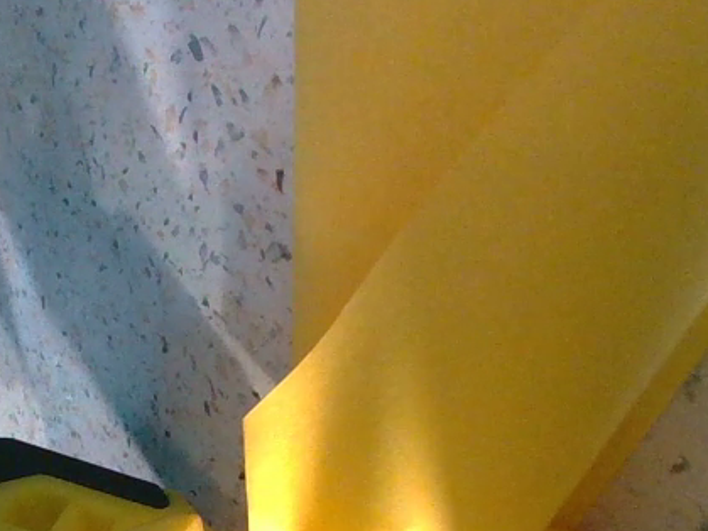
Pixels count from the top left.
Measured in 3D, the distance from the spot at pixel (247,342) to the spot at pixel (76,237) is 6 cm.
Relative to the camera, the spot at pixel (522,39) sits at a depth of 8 cm.
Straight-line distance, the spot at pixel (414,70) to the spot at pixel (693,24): 3 cm.
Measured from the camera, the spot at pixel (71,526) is 11 cm away.
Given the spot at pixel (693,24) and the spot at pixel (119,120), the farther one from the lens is the spot at pixel (119,120).
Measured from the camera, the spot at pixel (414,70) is 9 cm away.
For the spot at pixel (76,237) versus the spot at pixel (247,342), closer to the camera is the spot at pixel (247,342).
